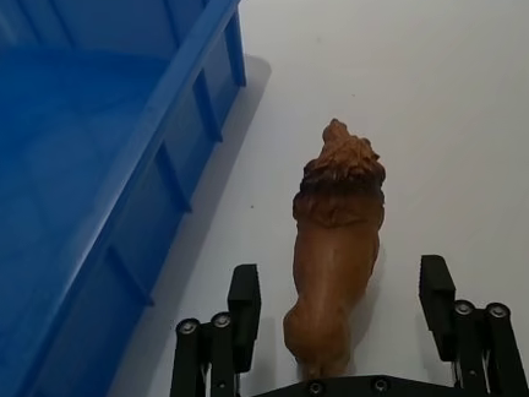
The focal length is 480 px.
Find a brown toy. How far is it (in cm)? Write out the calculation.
Location: (337, 202)
Endpoints: (296, 246), (378, 252)
Span in the image = sqrt((378 - 296)^2 + (252 - 246)^2) = 82 px
Real span ≈ 3.0 cm
Depth = focal length * real span / span in the image = 480 * 3.0 / 82 = 17.6 cm
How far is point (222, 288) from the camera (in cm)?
21.0
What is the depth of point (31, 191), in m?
0.236
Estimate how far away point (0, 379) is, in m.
0.118
